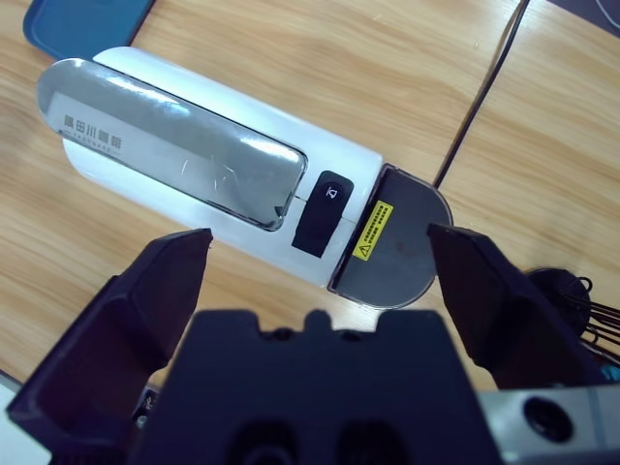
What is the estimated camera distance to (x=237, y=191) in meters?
0.167

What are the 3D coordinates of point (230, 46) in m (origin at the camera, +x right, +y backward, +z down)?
(-0.115, -0.374, -0.261)

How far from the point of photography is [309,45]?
0.368 m

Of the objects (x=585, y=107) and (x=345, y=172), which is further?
(x=585, y=107)

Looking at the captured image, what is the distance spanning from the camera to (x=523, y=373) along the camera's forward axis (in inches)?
2.83

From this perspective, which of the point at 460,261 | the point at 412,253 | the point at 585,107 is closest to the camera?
the point at 460,261

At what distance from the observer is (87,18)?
382mm

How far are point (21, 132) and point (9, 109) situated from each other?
0.042 metres

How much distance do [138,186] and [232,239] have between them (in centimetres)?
6.7

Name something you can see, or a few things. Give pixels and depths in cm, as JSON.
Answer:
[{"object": "black button", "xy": [324, 212], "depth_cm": 16.2}]

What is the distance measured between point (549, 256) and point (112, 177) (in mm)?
470

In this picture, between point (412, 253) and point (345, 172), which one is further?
point (412, 253)

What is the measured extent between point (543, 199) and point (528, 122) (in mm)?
98

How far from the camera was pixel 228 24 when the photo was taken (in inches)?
14.66

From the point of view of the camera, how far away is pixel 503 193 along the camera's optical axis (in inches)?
14.37

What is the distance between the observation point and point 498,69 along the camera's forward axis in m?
0.353

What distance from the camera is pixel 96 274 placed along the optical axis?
409mm

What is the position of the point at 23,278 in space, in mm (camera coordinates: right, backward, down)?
(-439, -418, 49)
